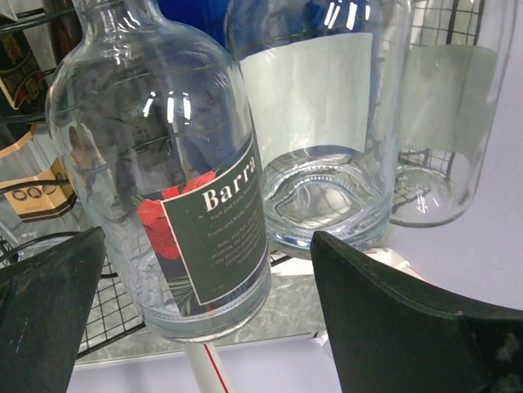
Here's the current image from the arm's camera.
**gap between jaw tips and the yellow label at 40,202? (Unit: mm)**
152 mm

